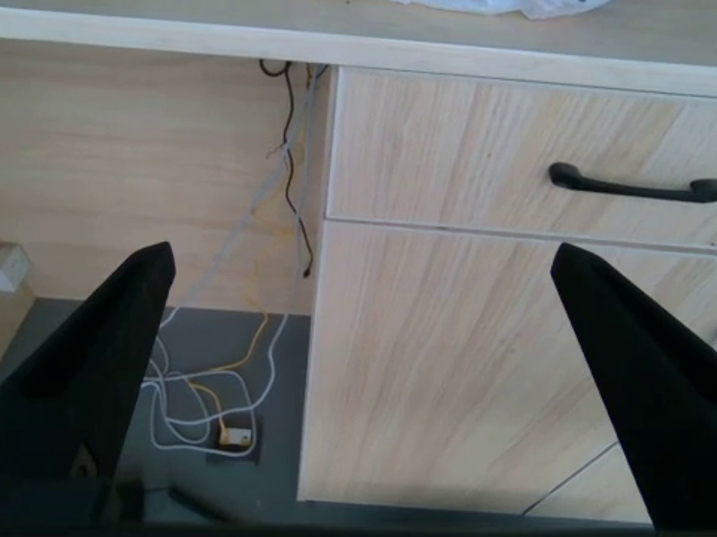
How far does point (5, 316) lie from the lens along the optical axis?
3.656ft

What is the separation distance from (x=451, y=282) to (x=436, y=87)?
0.631ft

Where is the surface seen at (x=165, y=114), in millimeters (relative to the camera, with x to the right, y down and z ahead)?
(-346, -275, 867)

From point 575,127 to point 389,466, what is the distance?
25.31 inches

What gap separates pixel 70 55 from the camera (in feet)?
2.58

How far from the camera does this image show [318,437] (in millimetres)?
729

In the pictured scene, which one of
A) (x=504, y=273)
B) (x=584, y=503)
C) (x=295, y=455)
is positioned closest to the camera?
(x=504, y=273)

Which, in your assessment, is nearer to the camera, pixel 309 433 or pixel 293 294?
pixel 309 433

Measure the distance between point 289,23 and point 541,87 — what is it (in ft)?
0.52

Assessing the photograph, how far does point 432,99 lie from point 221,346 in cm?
103.0

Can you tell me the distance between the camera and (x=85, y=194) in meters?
0.99

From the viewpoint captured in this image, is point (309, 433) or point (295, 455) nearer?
point (309, 433)

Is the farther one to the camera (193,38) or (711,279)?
(711,279)

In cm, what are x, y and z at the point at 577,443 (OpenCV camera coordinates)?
(31.5, 25.5, 73.0)

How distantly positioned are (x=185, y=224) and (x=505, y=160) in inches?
33.87

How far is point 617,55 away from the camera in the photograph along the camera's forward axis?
30.0 centimetres

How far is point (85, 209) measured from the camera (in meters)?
1.02

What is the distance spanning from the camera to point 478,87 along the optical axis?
1.015ft

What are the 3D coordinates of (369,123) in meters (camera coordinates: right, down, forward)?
(0.007, -0.095, 0.325)

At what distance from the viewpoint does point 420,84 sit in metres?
0.31

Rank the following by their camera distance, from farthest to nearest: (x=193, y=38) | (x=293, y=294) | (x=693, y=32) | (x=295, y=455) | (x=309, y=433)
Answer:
(x=293, y=294), (x=295, y=455), (x=309, y=433), (x=693, y=32), (x=193, y=38)

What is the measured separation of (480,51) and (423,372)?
375 millimetres

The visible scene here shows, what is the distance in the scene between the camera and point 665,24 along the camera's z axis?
13.62 inches
